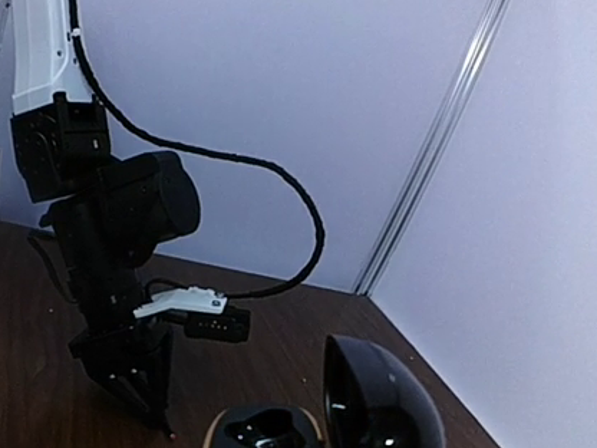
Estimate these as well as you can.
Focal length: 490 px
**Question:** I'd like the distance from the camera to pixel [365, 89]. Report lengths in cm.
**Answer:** 82.5 cm.

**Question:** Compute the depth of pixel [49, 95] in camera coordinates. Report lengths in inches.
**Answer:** 13.5 in.

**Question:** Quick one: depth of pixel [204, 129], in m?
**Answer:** 0.737 m.

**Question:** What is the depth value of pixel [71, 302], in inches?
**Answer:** 20.3 in.

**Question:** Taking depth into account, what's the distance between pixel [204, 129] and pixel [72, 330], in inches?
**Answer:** 15.1 in.

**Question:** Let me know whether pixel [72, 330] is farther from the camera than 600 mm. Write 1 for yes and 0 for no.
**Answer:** 0

